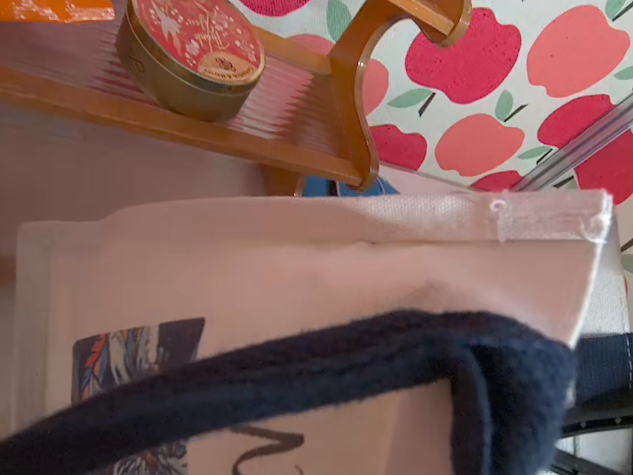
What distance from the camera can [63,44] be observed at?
13.66 inches

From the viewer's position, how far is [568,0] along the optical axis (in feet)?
2.048

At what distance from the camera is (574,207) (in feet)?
0.352

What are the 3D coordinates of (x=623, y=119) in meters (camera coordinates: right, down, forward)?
(0.543, -0.193, 0.813)

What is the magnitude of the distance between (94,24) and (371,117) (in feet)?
1.420

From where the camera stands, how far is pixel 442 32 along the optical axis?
1.246ft

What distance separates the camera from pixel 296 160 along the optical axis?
1.347ft

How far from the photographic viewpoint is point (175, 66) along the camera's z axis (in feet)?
1.108

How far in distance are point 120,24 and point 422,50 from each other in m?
0.404

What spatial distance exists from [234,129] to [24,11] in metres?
0.141

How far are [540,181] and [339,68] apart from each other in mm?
609

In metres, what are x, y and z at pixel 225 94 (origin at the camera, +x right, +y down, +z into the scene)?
(-0.062, -0.093, 0.359)

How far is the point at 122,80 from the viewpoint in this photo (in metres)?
0.355

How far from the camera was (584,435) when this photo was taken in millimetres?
191

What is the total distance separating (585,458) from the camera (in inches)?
7.53

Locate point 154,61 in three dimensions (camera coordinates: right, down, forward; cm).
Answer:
(-10.4, -10.7, 34.1)
